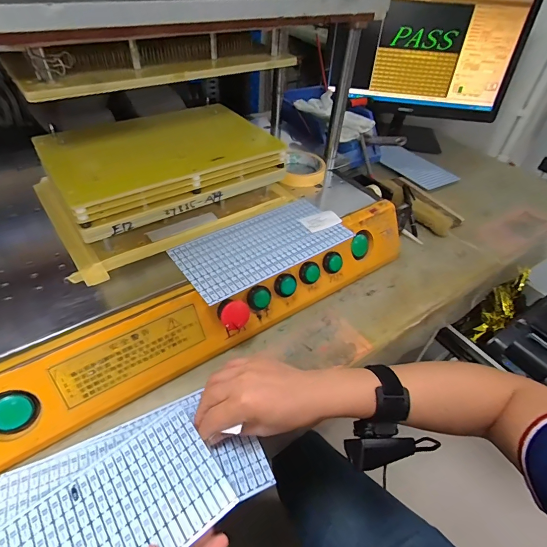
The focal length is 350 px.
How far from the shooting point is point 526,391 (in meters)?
0.347

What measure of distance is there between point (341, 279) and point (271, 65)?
300mm

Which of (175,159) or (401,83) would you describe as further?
(401,83)

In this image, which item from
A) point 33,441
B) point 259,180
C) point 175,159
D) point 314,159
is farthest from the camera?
point 314,159

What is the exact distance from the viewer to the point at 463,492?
1134 mm

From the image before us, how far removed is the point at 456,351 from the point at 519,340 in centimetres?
11.1

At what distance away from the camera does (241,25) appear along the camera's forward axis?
1.196ft

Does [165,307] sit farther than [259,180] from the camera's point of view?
No

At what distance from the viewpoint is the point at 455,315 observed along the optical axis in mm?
558

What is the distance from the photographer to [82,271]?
42.2 centimetres

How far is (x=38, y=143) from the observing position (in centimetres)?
47.1

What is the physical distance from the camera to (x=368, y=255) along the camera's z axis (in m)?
0.564

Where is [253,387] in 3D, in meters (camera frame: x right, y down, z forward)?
(-0.019, 0.108, 0.334)

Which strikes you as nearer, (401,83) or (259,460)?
(259,460)

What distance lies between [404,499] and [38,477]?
1.237 metres

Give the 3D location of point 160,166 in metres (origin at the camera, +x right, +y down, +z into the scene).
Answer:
(-0.142, -0.135, 0.444)

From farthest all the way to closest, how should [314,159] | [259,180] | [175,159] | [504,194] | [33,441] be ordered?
1. [504,194]
2. [314,159]
3. [259,180]
4. [175,159]
5. [33,441]

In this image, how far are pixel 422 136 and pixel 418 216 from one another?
0.390 m

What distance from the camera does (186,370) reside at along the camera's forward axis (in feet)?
1.417

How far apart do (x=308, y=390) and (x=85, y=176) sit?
1.092 ft

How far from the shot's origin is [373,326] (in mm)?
506

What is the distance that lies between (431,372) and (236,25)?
417 mm

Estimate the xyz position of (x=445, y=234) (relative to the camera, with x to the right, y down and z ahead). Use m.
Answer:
(0.323, -0.073, 0.661)
